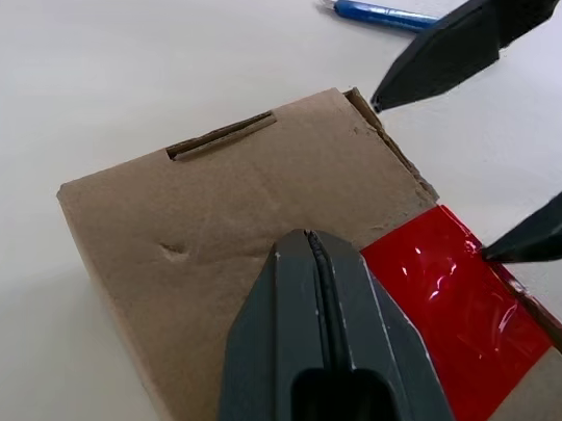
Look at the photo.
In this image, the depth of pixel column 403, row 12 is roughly 0.222 m.
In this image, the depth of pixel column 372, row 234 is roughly 0.114 m.
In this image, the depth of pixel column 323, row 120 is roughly 0.128 m.
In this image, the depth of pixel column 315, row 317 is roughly 0.065 m.
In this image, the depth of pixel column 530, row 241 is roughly 0.114 m.
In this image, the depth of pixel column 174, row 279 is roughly 0.095 m.
